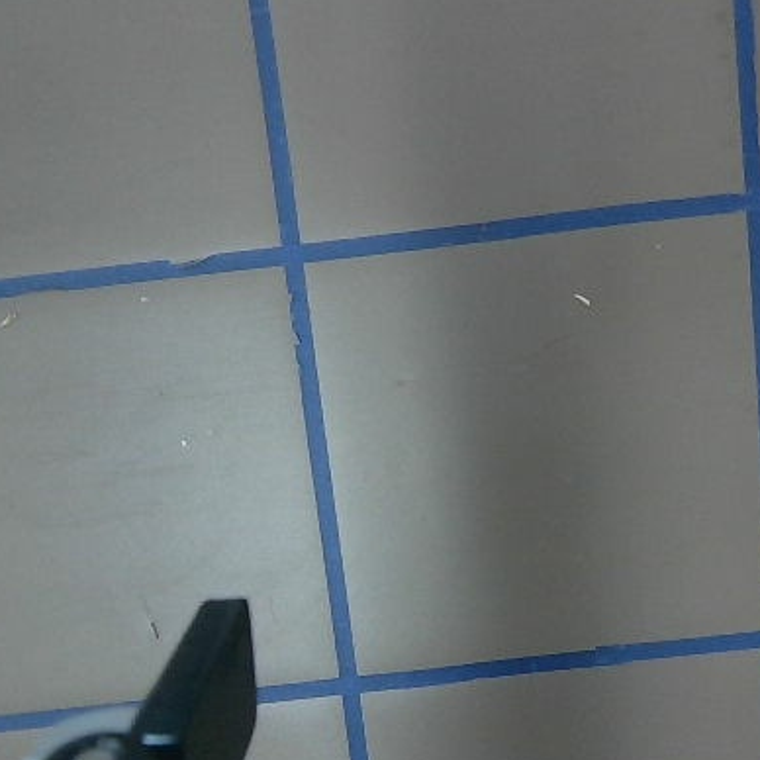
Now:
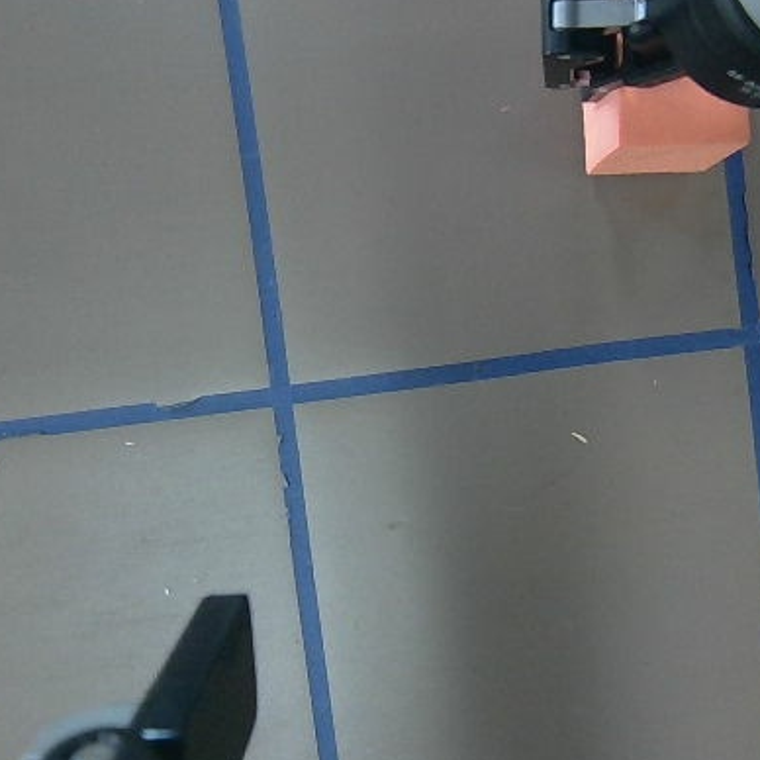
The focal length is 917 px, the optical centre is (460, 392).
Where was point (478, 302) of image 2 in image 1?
[487, 163]
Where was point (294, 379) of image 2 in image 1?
[305, 237]
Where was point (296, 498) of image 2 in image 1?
[307, 355]
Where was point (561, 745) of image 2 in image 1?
[558, 591]
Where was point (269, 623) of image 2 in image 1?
[282, 474]
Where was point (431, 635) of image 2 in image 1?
[437, 487]
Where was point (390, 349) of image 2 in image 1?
[399, 210]
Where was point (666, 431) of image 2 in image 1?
[668, 295]
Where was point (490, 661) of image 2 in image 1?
[493, 512]
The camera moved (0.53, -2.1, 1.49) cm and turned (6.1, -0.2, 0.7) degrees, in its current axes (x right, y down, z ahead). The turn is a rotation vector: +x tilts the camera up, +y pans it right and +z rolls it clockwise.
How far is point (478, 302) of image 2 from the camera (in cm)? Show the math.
Same point in image 1: (487, 163)
Lens distortion: small
Without the rotation = (487, 163) rotated by (-6.1, 0.2, -0.7) degrees = (487, 264)
Parallax in y = 264 − 302 = -38 px
Pixels from centre = 264 − 392 = -128 px
Depth = (focal length × move down − pixels from centre × move ahead) ÷ parallax = (917 × (-2.1) − (-128) × 1.49) ÷ (-38) = (-1925.7 − (-190.72)) ÷ (-38) = -1734.98 ÷ (-38) = 45.7 cm
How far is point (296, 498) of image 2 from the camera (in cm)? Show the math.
Same point in image 1: (307, 355)
Lens distortion: small
Without the rotation = (307, 355) rotated by (-6.1, 0.2, -0.7) degrees = (310, 455)
Parallax in y = 455 − 498 = -43 px
Pixels from centre = 455 − 392 = 63 px
Depth = (focal length × move down − pixels from centre × move ahead) ÷ parallax = (917 × (-2.1) − 63 × 1.49) ÷ (-43) = (-1925.7 − 93.87) ÷ (-43) = -2019.57 ÷ (-43) = 47.0 cm
